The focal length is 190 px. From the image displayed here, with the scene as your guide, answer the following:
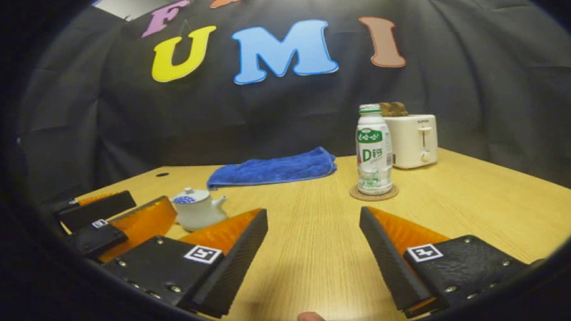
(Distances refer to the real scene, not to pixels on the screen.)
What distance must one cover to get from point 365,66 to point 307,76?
0.22 meters

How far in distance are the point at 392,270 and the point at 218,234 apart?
0.10 metres

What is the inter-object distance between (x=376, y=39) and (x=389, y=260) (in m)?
0.76

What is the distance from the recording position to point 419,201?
0.818 ft

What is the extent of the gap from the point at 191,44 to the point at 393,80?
0.84 m

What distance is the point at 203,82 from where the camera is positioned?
0.60 m

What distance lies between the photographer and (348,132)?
24.06 inches

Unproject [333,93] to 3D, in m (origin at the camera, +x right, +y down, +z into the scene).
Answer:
(0.157, -0.250, 0.576)

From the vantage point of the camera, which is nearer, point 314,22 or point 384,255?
point 384,255

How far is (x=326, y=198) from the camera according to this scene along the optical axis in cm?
33.2

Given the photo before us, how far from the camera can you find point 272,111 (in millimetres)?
615

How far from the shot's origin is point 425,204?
0.23m

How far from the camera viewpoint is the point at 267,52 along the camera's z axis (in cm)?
54.9

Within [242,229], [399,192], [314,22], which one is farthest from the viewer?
[314,22]

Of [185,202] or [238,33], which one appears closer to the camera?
[185,202]

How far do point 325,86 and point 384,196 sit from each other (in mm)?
452

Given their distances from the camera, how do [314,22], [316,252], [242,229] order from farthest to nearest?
[314,22]
[316,252]
[242,229]

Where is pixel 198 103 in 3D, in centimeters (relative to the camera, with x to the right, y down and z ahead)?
(-33.9, -24.2, 63.4)

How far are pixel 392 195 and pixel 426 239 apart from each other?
23.6 centimetres

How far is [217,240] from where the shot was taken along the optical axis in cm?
9.6

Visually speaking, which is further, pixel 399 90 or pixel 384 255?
pixel 399 90

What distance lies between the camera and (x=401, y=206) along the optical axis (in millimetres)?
250

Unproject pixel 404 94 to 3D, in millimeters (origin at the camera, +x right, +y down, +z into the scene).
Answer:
(433, -272, 544)
